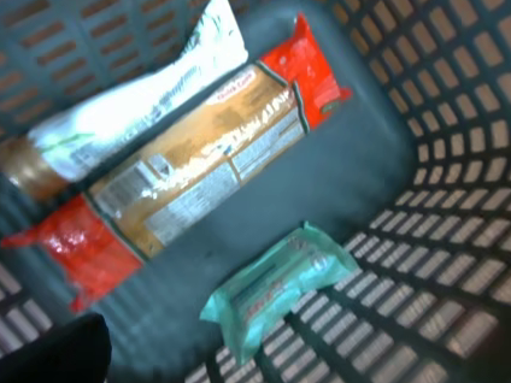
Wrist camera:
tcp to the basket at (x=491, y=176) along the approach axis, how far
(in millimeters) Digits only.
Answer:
215
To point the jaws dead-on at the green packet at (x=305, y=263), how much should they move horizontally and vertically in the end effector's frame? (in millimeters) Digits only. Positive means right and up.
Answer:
(-2, -118)
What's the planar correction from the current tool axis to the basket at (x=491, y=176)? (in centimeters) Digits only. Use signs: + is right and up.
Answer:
(14.5, -4.9)
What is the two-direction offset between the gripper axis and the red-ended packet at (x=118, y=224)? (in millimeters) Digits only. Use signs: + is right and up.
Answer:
(-142, -75)
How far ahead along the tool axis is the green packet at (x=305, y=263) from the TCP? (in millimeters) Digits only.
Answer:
194
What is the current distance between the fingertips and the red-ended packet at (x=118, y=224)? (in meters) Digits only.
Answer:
0.244
